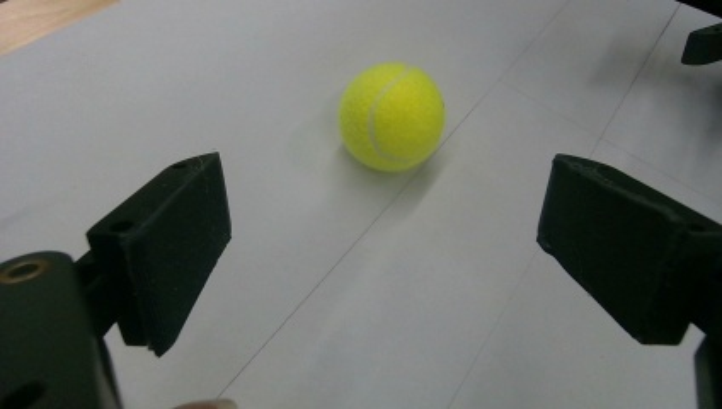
Can you tell me which is farther away, the surface at (148, 256) or the surface at (613, 377)?
A. the surface at (613, 377) B. the surface at (148, 256)
-> A.
the surface at (288, 321) or the surface at (74, 91) nearer to camera
A. the surface at (288, 321) B. the surface at (74, 91)
-> A.
Find the distance between the surface at (220, 152) and the camera.
A. 248 millimeters B. 129 millimeters
-> A.
How far is the surface at (492, 282) from me, looking through this camera?
A. 222 millimeters B. 378 millimeters
-> A.
Straight-line distance, the surface at (288, 321) to the surface at (74, 91)?
A. 322 millimeters B. 229 millimeters C. 452 millimeters D. 163 millimeters
-> B.
